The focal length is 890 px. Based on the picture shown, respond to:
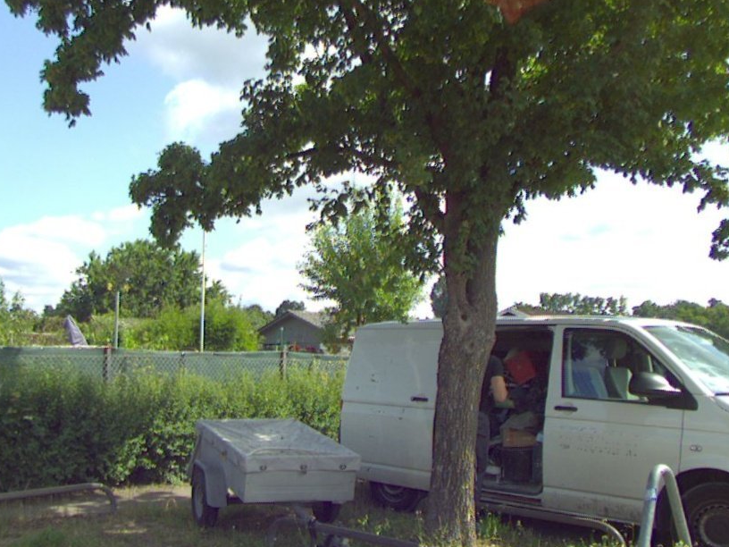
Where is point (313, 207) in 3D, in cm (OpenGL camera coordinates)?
(-39, 45, -652)

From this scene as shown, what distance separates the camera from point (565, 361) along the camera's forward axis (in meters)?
8.03

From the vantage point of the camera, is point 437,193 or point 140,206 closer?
point 437,193

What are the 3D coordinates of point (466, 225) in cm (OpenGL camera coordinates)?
(72, 32, -685)

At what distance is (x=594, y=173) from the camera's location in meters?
7.78

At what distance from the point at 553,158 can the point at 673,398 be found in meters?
2.00

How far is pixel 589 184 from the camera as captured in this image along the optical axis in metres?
7.74

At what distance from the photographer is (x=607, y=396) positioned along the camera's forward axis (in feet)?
27.7

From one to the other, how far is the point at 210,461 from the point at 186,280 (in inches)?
2097

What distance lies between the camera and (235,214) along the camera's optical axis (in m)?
8.82

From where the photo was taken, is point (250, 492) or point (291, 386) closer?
point (250, 492)

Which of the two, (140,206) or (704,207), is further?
(140,206)

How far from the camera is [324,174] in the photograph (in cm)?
777

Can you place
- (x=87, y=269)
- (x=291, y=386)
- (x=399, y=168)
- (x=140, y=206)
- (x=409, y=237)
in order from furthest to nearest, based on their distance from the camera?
1. (x=87, y=269)
2. (x=291, y=386)
3. (x=140, y=206)
4. (x=409, y=237)
5. (x=399, y=168)

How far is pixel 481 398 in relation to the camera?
7975 millimetres

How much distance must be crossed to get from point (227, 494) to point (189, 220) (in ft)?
10.0

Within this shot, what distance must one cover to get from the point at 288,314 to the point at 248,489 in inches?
964

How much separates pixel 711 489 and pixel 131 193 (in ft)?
18.9

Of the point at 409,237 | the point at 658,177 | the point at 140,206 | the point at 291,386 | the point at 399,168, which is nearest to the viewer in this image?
the point at 399,168

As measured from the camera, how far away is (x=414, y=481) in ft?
28.6

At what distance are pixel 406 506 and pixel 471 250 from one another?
3107 millimetres

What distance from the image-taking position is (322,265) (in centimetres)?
2017

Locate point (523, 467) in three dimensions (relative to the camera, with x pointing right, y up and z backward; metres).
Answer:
(1.37, -1.66, -8.17)
